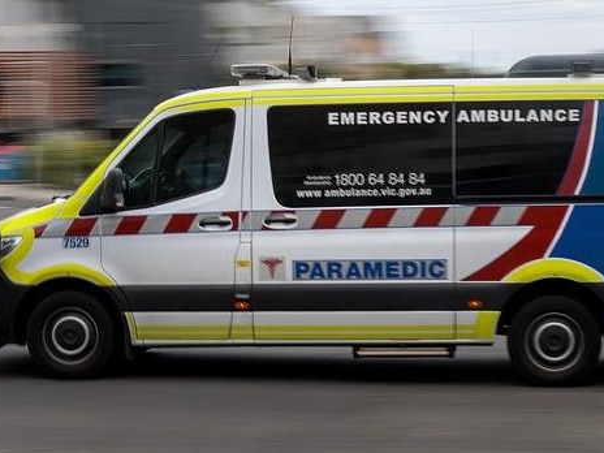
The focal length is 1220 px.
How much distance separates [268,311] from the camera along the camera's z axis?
8203 mm

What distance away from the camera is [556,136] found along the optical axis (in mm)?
7970

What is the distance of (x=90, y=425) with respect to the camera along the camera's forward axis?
7169 mm

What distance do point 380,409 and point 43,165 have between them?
23156 millimetres

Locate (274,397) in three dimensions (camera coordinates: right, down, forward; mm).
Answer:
(-182, 1114, 7940)

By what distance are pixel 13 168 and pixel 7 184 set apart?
1.57 feet

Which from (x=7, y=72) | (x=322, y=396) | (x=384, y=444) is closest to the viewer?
(x=384, y=444)

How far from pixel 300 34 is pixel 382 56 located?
2878mm

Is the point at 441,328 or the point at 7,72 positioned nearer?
the point at 441,328

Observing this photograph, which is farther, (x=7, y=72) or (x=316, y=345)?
(x=7, y=72)

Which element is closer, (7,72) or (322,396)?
(322,396)

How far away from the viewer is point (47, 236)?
8.44 m

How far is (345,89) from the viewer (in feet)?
26.6

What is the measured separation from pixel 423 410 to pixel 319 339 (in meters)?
1.01

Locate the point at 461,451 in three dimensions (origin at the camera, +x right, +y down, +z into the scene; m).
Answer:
(0.85, 1.19, 6.47)

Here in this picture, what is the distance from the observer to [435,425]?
7.08 m

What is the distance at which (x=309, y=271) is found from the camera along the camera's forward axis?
8.13 m

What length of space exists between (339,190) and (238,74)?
1132mm

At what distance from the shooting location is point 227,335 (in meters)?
8.29

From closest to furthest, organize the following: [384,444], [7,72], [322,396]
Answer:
[384,444]
[322,396]
[7,72]

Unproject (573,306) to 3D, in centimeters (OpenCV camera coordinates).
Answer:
(180, 53, 804)

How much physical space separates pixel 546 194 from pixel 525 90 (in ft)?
2.29

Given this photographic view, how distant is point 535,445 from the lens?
655 cm
